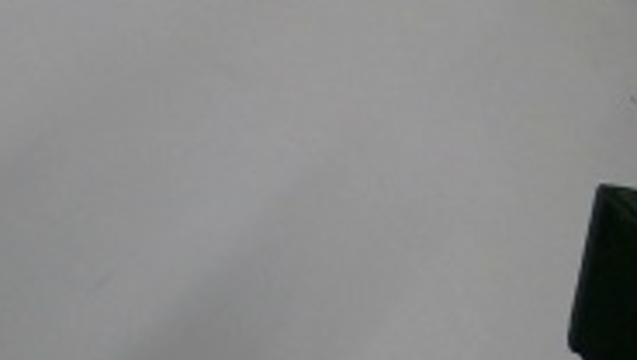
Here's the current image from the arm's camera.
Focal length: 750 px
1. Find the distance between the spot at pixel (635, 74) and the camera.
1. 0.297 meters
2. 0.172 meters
1
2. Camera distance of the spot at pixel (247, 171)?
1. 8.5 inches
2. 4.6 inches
1
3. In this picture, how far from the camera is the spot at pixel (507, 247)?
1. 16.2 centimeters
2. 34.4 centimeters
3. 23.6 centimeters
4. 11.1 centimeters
3
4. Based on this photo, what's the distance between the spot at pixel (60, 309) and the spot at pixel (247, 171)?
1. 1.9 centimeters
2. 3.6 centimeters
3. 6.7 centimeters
3
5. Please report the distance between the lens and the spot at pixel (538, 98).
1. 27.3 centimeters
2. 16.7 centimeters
1
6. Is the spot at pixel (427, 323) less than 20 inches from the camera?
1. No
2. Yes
2
